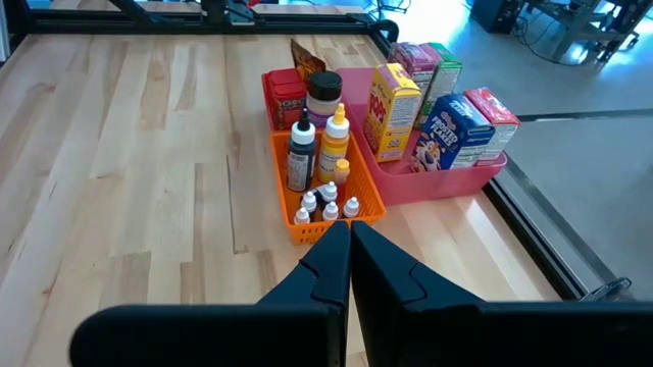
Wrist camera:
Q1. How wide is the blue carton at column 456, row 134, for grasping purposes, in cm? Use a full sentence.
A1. Measured across, the blue carton at column 456, row 134 comes to 8.2 cm.

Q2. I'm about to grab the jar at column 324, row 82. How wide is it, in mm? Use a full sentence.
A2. The jar at column 324, row 82 measures 42 mm across.

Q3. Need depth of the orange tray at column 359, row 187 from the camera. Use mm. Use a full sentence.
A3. The distance between the lens and the orange tray at column 359, row 187 is 416 mm.

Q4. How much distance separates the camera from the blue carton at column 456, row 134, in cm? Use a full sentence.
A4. The estimated depth of the blue carton at column 456, row 134 from the camera is 39.5 cm.

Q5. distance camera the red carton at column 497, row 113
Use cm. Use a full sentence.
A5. The range from the camera to the red carton at column 497, row 113 is 40.2 cm.

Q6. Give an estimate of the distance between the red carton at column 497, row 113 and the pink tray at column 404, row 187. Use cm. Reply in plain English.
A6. Straight-line distance, the red carton at column 497, row 113 to the pink tray at column 404, row 187: 14.3 cm.

